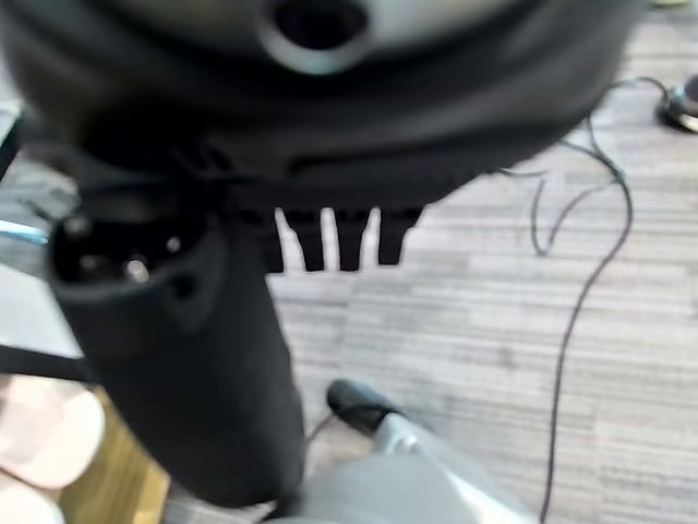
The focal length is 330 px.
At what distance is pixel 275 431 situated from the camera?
0.092 metres

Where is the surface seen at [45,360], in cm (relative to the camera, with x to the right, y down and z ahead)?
(-29.0, 8.7, 31.8)

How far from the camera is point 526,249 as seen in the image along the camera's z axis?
0.584m

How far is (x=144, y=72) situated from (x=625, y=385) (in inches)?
25.57

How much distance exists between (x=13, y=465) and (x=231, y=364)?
38.1 cm

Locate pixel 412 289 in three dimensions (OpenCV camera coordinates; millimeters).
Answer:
(120, 34, 603)

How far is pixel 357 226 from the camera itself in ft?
0.371

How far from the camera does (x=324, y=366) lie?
1.914ft

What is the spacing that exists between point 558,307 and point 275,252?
1.856 ft

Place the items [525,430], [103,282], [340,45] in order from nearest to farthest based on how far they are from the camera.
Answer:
[340,45] → [103,282] → [525,430]

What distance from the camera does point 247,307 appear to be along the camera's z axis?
7.4cm

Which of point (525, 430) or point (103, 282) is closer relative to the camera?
point (103, 282)

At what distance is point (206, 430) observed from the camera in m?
0.080

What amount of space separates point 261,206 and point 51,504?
1.291 ft

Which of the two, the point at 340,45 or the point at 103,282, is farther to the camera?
the point at 103,282

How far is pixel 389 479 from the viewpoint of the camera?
0.506 feet

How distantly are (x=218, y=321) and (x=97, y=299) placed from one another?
0.020 m

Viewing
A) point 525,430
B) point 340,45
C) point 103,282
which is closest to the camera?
point 340,45

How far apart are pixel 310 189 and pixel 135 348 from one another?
4.5cm

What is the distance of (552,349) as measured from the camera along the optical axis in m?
0.523

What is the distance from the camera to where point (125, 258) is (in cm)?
6.6

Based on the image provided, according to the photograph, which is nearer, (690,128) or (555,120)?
(555,120)

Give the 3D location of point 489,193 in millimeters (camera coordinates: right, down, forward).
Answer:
(273, -148, 637)
